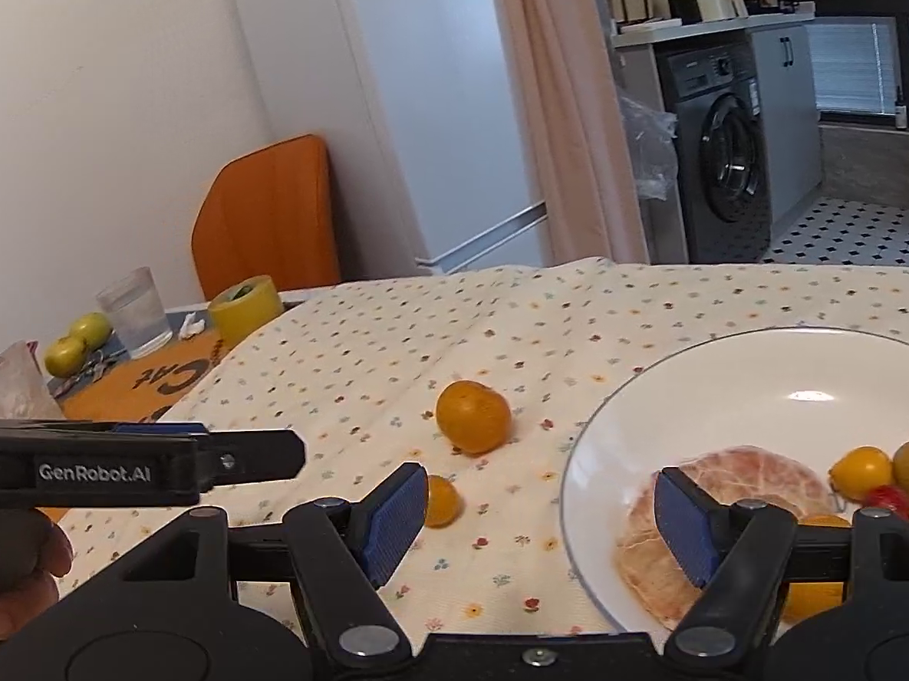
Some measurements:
The yellow tape roll at x=245, y=310 is how far from the white plate at x=815, y=370 in centimeters? -> About 52.8cm apart.
Depth reading at the yellow tape roll in centimeters? -> About 54.4cm from the camera.
Wider than 3cm? I mean the orange. Return a boolean. -> True
Quick one: depth of the orange in centimeters? -> It's about 31.1cm away.
